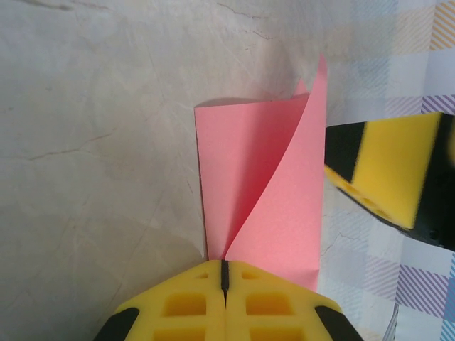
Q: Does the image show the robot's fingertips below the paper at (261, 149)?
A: Yes.
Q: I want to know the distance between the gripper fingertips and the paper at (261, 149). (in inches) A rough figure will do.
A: About 2 in from the paper at (261, 149).
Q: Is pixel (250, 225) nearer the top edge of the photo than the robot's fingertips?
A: Yes.
